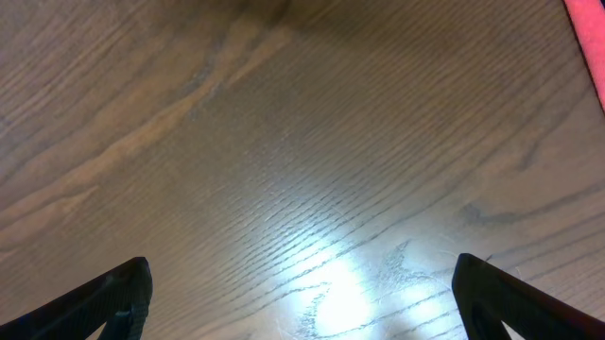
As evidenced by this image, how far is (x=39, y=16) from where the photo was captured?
9.15 inches

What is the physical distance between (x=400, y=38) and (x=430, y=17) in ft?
0.080

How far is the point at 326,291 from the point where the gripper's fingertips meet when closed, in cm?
18.4

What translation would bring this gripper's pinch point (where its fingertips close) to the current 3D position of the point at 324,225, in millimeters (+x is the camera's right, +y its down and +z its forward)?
(21, 11, 156)

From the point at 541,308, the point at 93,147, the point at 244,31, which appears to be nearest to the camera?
the point at 541,308

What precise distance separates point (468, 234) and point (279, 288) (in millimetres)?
163

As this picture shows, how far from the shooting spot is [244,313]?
0.893ft

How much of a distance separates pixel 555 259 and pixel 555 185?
6.2 cm

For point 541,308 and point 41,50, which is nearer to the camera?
point 541,308

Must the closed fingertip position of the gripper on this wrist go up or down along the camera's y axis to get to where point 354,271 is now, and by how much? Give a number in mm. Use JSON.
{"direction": "down", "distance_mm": 52}

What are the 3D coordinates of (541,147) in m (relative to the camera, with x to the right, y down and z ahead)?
(0.181, -0.016, 0.228)

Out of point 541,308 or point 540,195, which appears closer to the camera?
point 541,308

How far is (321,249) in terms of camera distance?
0.256 metres

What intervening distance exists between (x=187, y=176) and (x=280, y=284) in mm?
121

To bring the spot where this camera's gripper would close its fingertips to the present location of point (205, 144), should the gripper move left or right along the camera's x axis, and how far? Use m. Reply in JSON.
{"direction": "left", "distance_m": 0.075}

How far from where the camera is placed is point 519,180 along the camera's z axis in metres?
0.234

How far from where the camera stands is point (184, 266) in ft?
0.875

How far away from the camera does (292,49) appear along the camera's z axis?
0.741 ft

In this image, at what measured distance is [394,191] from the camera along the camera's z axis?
242mm

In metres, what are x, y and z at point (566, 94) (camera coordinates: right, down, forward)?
(0.193, -0.053, 0.220)

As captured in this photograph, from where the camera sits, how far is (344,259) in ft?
0.840

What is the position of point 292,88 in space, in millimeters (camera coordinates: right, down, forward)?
(-5, -61, 231)

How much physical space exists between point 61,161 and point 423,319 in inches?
13.21

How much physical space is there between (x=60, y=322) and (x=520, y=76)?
27.9cm

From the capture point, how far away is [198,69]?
23.3 centimetres

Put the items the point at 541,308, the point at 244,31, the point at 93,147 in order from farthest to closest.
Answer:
1. the point at 93,147
2. the point at 244,31
3. the point at 541,308
